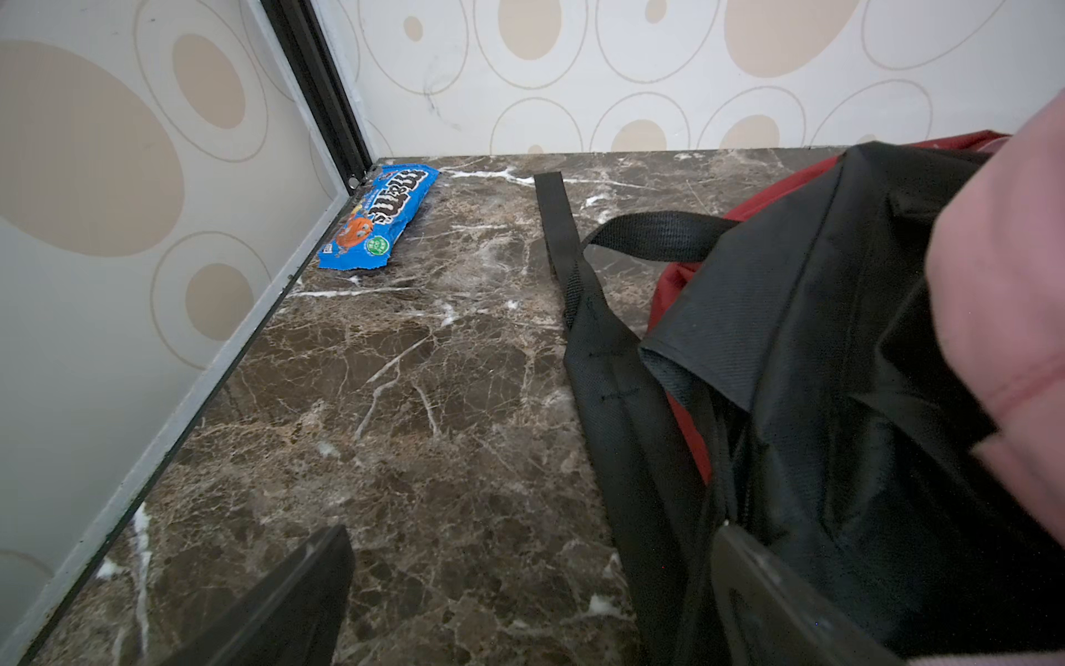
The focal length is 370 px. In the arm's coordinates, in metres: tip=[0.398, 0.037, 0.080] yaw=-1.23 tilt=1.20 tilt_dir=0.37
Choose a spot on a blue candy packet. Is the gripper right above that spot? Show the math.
Blue candy packet: pixel (360, 246)
Spot straight below the gripper: (544, 596)
Gap right in the image: about -0.132 m
Gap up in the image: about 0.208 m
Image right, in the arm's axes = (cos(yaw), sin(yaw)) = (cos(-1.23), sin(-1.23)) = (0.334, -0.942)
Image up, in the arm's axes = (-sin(yaw), cos(yaw)) = (0.942, 0.334)
Move = gap right * image right + gap up * image up = -0.132 * (0.334, -0.942) + 0.208 * (0.942, 0.334) = (0.152, 0.194) m
Goal = tip + move = (0.398, 0.037) + (0.152, 0.194) = (0.550, 0.231) m
Distance to move = sqrt(0.152^2 + 0.194^2) = 0.246 m
Lined up (within 0.02 m)? 0.246 >= 0.02, so no
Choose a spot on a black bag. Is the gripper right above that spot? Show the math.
Black bag: pixel (793, 350)
Spot straight below the gripper: (544, 596)
Gap right in the image: about 0.098 m
Gap up in the image: about 0.061 m
Image right, in the arm's axes = (cos(yaw), sin(yaw)) = (cos(-1.23), sin(-1.23)) = (0.334, -0.942)
Image up, in the arm's axes = (-sin(yaw), cos(yaw)) = (0.942, 0.334)
Move = gap right * image right + gap up * image up = 0.098 * (0.334, -0.942) + 0.061 * (0.942, 0.334) = (0.090, -0.072) m
Goal = tip + move = (0.398, 0.037) + (0.090, -0.072) = (0.488, -0.035) m
Distance to move = sqrt(0.090^2 + (-0.072)^2) = 0.115 m
Lined up (within 0.02 m)? 0.115 >= 0.02, so no
